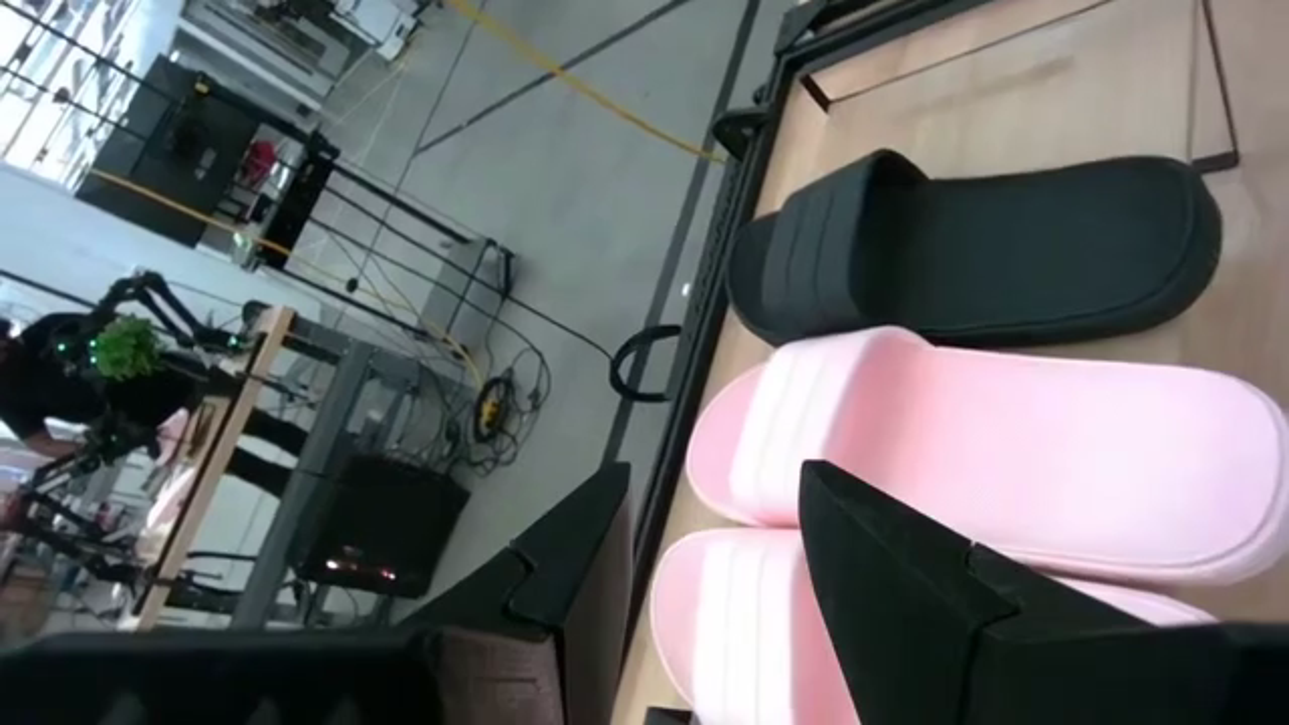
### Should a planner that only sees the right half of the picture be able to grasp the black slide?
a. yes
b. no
a.

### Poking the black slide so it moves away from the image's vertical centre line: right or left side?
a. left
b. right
a.

